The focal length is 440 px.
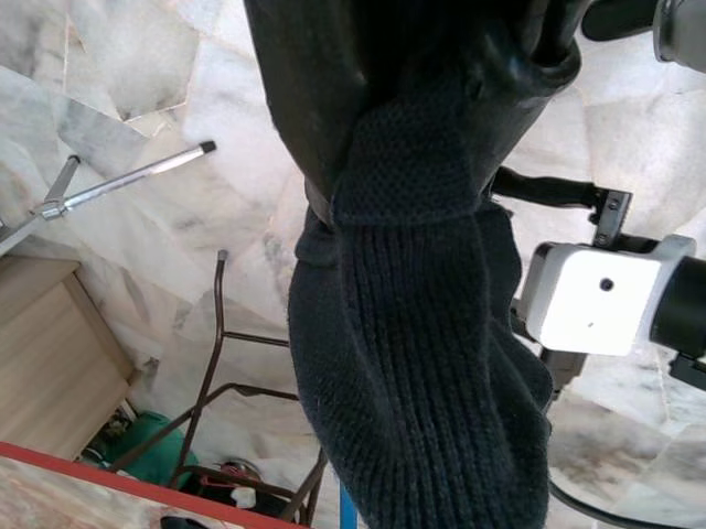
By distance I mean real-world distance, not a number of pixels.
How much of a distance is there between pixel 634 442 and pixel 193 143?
1.380 meters

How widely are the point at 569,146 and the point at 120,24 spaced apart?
0.944 m

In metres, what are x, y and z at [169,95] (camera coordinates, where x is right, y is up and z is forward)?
(-0.411, 0.399, 0.977)

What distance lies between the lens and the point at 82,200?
902mm

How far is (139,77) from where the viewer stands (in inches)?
38.31

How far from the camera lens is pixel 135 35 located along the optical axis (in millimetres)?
922

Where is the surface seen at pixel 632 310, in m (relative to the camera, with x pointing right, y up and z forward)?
(0.139, -0.018, 0.219)

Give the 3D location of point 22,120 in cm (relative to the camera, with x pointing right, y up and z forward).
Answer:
(-86.5, 40.2, 114.4)

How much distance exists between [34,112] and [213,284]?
626 mm

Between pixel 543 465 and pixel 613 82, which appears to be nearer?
pixel 543 465

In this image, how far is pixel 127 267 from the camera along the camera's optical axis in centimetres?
136.1

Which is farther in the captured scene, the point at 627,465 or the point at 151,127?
the point at 627,465

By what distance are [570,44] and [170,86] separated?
1.061 m

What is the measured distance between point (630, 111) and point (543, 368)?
86.6 centimetres

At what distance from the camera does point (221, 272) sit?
46.96 inches

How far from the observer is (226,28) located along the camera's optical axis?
863mm

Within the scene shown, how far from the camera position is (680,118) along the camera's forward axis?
2.480 ft

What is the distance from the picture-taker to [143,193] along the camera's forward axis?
1166 millimetres

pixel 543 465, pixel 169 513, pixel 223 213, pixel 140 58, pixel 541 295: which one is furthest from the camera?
pixel 223 213

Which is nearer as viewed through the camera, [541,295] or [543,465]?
[543,465]

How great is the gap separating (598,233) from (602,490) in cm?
143.4

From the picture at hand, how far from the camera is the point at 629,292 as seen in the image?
21.6 centimetres

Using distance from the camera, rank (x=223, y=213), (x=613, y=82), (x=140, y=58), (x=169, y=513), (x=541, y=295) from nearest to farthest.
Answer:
(x=541, y=295) < (x=169, y=513) < (x=613, y=82) < (x=140, y=58) < (x=223, y=213)
